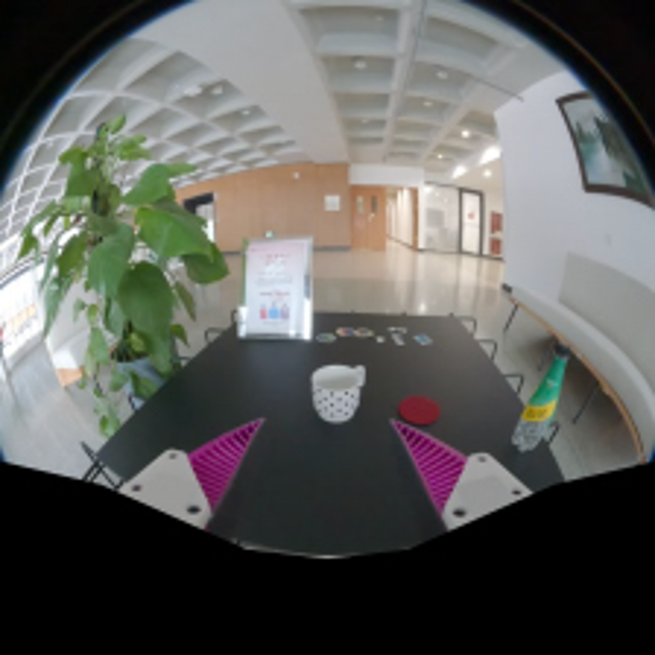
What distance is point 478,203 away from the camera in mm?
5643

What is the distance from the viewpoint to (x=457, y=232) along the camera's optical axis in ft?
20.125

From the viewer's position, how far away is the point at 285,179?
647.2 cm

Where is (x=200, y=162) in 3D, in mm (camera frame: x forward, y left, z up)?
(5277, 3516, 4538)

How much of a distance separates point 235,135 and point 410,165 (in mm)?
4754

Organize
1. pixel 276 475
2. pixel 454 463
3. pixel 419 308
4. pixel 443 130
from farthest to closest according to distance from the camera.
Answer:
pixel 443 130 > pixel 419 308 > pixel 276 475 > pixel 454 463

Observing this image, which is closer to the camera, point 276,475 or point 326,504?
point 326,504

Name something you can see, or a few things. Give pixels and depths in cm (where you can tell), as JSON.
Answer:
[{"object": "white cup", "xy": [340, 390]}, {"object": "dark table", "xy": [293, 483], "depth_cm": 32.5}, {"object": "green bottle", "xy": [539, 402], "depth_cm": 29.3}, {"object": "white sign stand", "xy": [279, 288], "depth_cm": 81.0}, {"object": "large leafy plant", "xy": [118, 250], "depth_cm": 37.7}]

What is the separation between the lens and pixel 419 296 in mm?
3189

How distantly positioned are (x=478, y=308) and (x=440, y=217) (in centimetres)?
461.2

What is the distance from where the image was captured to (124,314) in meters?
0.502

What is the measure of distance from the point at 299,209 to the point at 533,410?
7411 millimetres

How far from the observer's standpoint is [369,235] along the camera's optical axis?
6885 millimetres

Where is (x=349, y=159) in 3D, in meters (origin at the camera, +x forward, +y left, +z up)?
(5.979, -0.600, 4.641)

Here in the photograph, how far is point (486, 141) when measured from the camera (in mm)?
3556

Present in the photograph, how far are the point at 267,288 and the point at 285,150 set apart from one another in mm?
6383

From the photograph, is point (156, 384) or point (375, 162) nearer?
point (156, 384)

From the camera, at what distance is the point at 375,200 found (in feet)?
21.456
